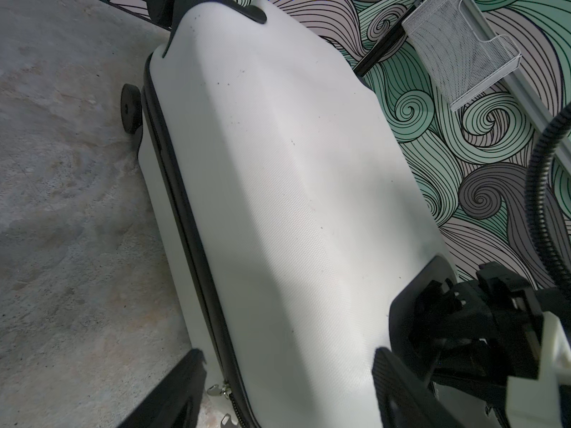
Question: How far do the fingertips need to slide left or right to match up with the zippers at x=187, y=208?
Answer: left by 7.5 cm

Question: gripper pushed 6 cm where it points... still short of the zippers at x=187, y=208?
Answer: yes

